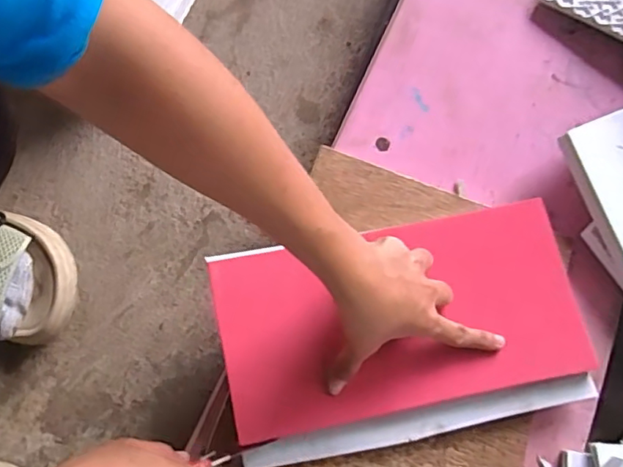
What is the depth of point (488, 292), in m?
0.42
